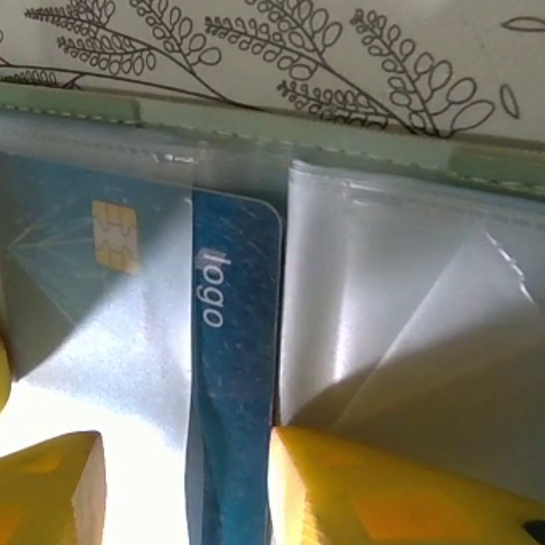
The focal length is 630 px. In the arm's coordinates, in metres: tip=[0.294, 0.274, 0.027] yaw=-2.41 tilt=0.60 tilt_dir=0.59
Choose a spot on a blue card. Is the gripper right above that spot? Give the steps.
Blue card: at (233, 366)
Going straight down, the gripper lands at: (221, 424)
Offset right in the image: about 0.001 m
Offset up in the image: about 0.012 m
Image right, in the arm's axes = (cos(yaw), sin(yaw)) = (cos(-2.41), sin(-2.41)) = (-0.744, -0.668)
Image up, in the arm's axes = (-sin(yaw), cos(yaw)) = (0.668, -0.744)
Move = offset right * image right + offset up * image up = 0.001 * (-0.744, -0.668) + 0.012 * (0.668, -0.744) = (0.007, -0.010) m
Goal = tip + move = (0.294, 0.274) + (0.007, -0.010) = (0.301, 0.264) m
Length of the move = sqrt(0.007^2 + (-0.010)^2) = 0.012 m
Lined up (within 0.02 m)? 0.012 < 0.02, so yes
